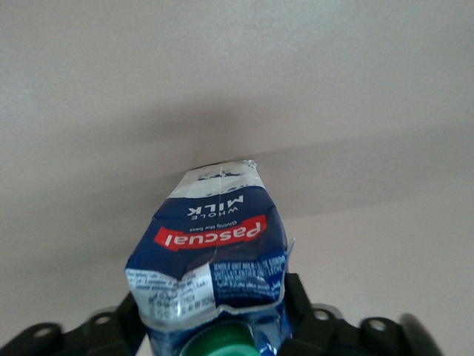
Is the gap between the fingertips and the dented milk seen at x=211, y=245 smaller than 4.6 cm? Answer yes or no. Yes
